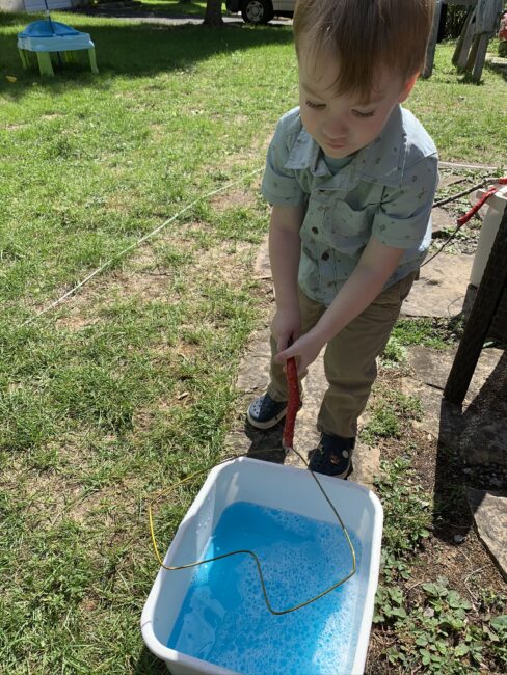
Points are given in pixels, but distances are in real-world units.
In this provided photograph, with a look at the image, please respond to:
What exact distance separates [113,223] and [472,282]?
5.94ft

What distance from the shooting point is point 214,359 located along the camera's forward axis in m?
2.03

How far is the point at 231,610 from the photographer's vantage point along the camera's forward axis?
1271 millimetres

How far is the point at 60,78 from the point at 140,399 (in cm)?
510

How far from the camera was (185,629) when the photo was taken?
1.22m

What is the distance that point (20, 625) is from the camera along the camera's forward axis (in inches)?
50.0

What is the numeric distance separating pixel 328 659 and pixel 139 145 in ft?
11.9

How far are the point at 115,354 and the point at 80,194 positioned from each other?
5.05 ft

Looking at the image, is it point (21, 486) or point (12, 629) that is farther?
point (21, 486)

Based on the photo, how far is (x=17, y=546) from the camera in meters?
1.43

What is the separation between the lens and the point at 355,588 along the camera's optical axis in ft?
4.20

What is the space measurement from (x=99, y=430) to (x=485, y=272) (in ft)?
4.24

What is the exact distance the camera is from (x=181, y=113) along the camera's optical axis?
477cm

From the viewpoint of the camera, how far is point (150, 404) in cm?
185

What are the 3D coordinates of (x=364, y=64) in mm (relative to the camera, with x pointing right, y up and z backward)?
(182, 450, -900)

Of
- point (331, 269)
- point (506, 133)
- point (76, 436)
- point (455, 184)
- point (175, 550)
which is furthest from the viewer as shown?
point (506, 133)

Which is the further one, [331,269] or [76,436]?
[76,436]

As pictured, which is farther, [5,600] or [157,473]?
[157,473]

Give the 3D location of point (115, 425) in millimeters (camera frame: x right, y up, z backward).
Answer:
(-447, -285, -1773)

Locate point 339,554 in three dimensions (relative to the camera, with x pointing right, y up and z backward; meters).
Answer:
(0.21, -0.54, -1.35)

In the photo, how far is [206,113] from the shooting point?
15.8 ft

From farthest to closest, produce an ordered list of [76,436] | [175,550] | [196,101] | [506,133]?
[196,101], [506,133], [76,436], [175,550]

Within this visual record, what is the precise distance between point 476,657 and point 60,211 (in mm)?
2764
